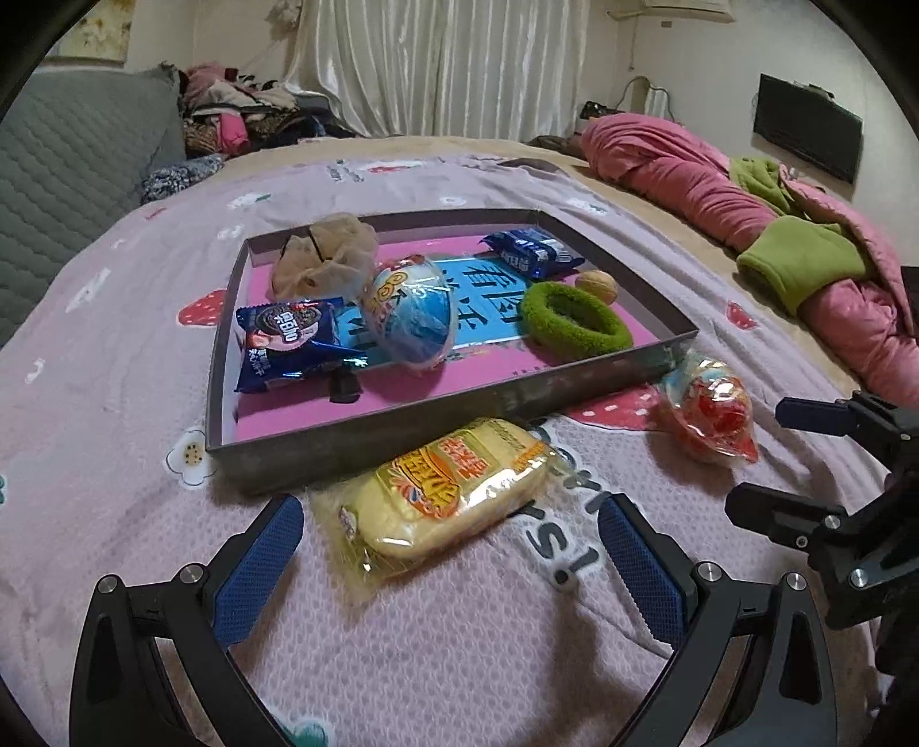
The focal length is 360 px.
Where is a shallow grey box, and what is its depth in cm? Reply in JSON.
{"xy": [459, 416], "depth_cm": 15.5}
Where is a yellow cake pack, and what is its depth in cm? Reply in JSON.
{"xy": [442, 488], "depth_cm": 12.4}
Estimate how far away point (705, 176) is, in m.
0.538
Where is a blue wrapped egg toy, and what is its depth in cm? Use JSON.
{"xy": [412, 312], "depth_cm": 16.3}
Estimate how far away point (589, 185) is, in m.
0.682
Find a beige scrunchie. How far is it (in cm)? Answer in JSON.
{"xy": [325, 254], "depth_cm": 22.2}
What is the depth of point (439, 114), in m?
1.924
